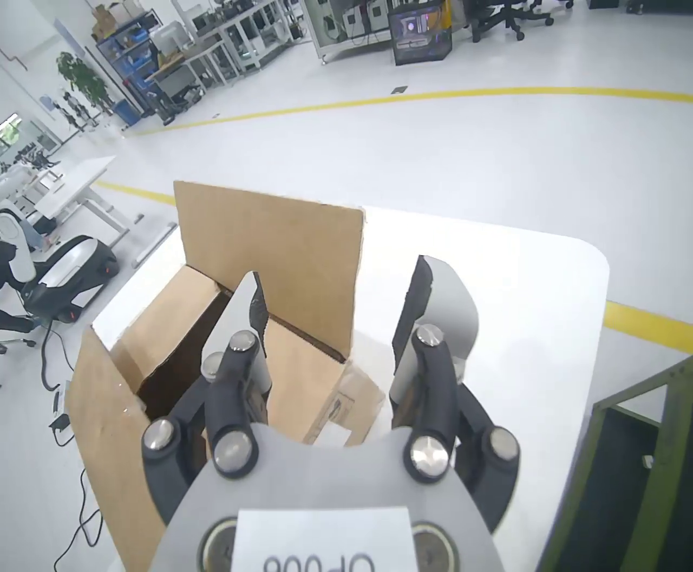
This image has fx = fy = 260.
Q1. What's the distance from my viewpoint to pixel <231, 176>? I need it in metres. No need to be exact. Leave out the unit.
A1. 2.3

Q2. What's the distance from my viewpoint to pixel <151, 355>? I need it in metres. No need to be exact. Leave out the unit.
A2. 0.3

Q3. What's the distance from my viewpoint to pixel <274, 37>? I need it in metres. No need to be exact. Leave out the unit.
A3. 4.1

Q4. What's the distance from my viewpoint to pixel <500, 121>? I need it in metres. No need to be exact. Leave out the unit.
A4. 1.5

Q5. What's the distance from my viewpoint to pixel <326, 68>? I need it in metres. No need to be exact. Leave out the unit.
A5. 3.0

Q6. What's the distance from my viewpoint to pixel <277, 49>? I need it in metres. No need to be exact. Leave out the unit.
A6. 4.2

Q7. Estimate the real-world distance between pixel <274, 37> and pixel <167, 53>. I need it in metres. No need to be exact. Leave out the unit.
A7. 1.8

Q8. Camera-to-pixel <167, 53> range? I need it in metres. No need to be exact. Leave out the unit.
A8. 4.1

